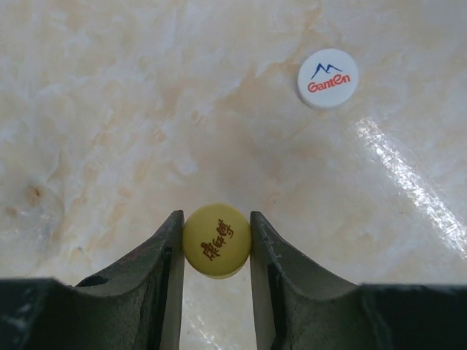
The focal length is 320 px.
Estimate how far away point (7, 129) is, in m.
0.25
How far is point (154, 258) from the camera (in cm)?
8.9
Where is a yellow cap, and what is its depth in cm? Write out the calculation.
Pixel: (216, 231)
Endpoints: (216, 204), (216, 278)
Apparent span = 278 - 204 = 74 px
Physical span ~ 3.0 cm
Distance from the camera = focal length * physical span / apparent span = 320 * 3.0 / 74 = 13.0 cm
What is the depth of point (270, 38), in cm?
18.7
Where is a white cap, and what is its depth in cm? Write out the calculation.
Pixel: (329, 72)
Endpoints: (297, 78), (358, 78)
Apparent span = 358 - 297 = 61 px
Physical span ~ 3.1 cm
Distance from the camera = focal length * physical span / apparent span = 320 * 3.1 / 61 = 16.3 cm
